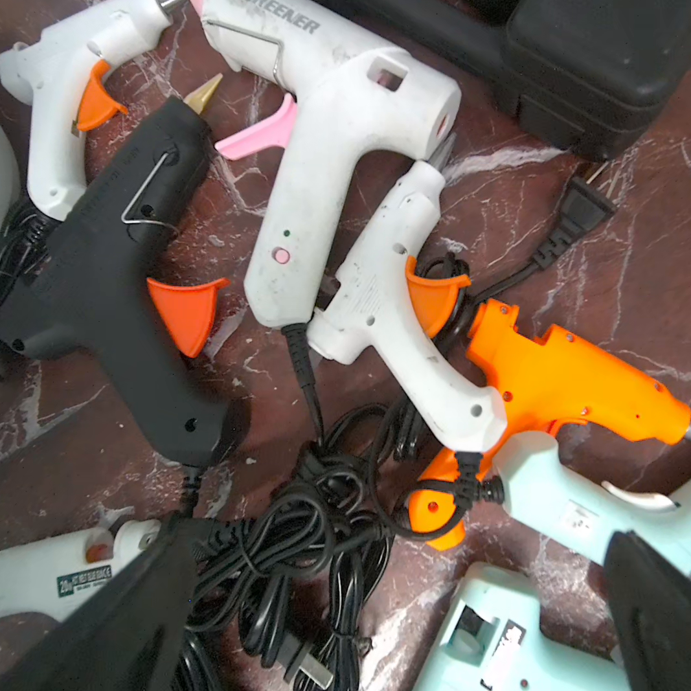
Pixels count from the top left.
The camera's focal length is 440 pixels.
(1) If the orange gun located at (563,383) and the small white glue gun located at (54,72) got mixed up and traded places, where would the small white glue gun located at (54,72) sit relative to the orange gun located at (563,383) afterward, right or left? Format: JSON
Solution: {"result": "right"}
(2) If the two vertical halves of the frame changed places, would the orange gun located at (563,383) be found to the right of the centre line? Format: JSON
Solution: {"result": "no"}
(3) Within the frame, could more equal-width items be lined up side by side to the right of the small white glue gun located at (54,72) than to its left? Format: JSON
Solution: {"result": "yes"}
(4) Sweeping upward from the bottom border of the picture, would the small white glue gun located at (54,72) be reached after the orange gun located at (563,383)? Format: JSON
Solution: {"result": "yes"}
